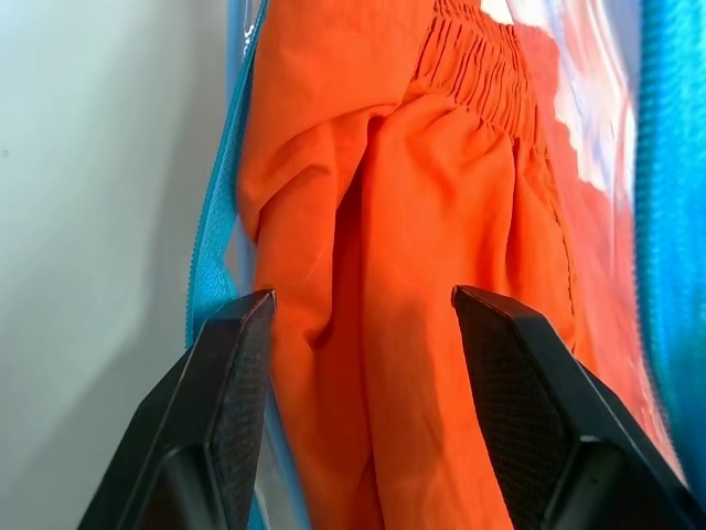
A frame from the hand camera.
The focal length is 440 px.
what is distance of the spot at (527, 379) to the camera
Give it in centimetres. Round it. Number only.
7
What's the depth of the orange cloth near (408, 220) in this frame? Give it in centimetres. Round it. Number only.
12
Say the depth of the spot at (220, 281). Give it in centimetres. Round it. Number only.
10
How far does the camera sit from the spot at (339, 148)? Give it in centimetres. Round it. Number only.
11
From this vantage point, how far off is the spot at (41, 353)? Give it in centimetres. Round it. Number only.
10
